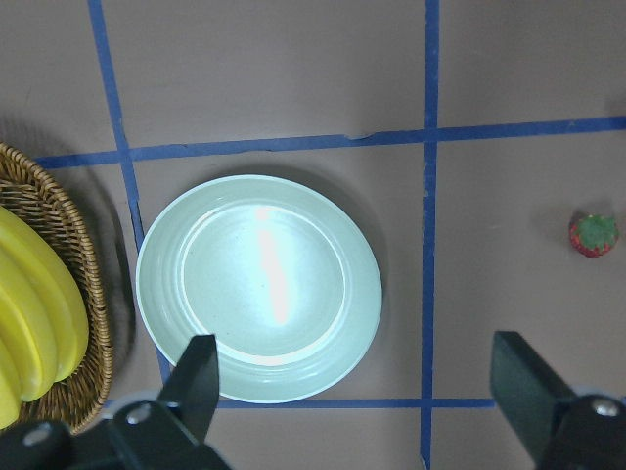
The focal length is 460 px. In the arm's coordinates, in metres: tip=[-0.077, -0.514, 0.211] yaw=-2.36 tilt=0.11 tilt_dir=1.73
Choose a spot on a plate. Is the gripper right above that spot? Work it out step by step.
Plate: pixel (252, 261)
Spot straight below the gripper: (357, 205)
Error right in the image ≈ -0.084 m
Error up in the image ≈ -0.046 m
Image right, in the arm's axes = (cos(yaw), sin(yaw)) = (cos(-2.36), sin(-2.36)) = (-0.710, -0.704)
Image up, in the arm's axes = (-sin(yaw), cos(yaw)) = (0.704, -0.710)
Move = error right * image right + error up * image up = -0.084 * (-0.710, -0.704) + (-0.046) * (0.704, -0.710) = (0.027, 0.092) m
New position = tip + move = (-0.077, -0.514) + (0.027, 0.092) = (-0.050, -0.422) m
Distance to move = sqrt(0.027^2 + 0.092^2) = 0.096 m
Lined up (within 0.02 m)? 0.096 >= 0.02, so no
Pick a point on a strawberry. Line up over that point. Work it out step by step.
Strawberry: pixel (594, 234)
Spot straight below the gripper: (357, 205)
Error right in the image ≈ 0.169 m
Error up in the image ≈ -0.014 m
Image right, in the arm's axes = (cos(yaw), sin(yaw)) = (cos(-2.36), sin(-2.36)) = (-0.710, -0.704)
Image up, in the arm's axes = (-sin(yaw), cos(yaw)) = (0.704, -0.710)
Move = error right * image right + error up * image up = 0.169 * (-0.710, -0.704) + (-0.014) * (0.704, -0.710) = (-0.130, -0.109) m
New position = tip + move = (-0.077, -0.514) + (-0.130, -0.109) = (-0.207, -0.623) m
Distance to move = sqrt((-0.130)^2 + (-0.109)^2) = 0.170 m
Lined up already (within 0.02 m)? 0.170 >= 0.02, so no
